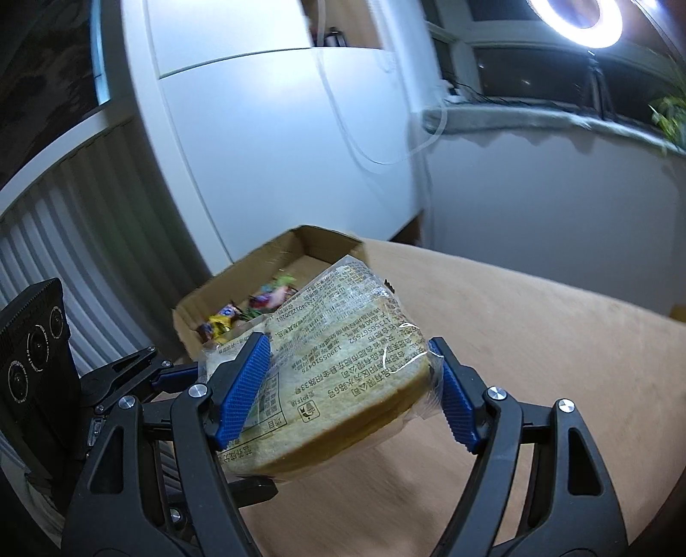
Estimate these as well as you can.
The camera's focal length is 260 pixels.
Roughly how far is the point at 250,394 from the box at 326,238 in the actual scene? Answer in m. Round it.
0.33 meters

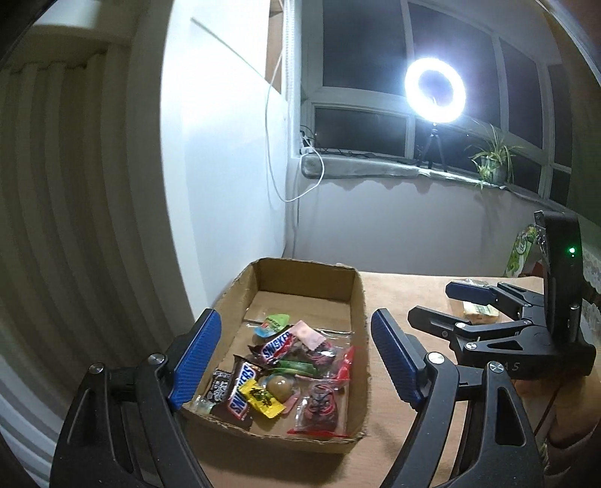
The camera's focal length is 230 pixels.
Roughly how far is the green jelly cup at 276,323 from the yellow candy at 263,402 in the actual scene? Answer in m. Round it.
0.11 meters

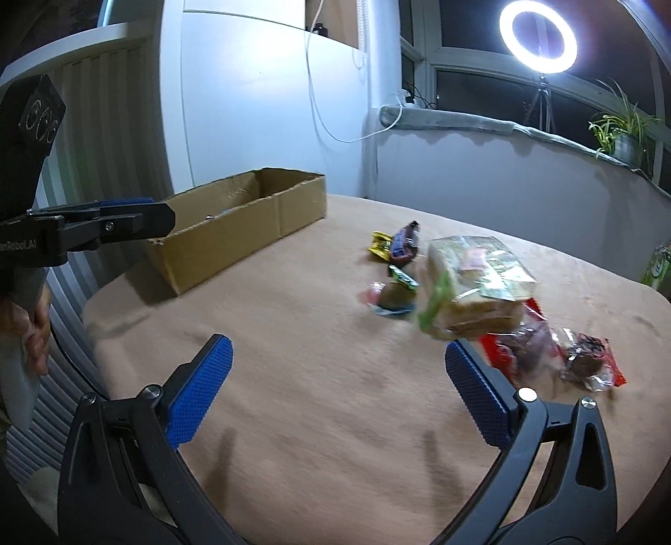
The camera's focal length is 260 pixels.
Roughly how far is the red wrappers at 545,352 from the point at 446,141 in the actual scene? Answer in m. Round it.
0.71 meters

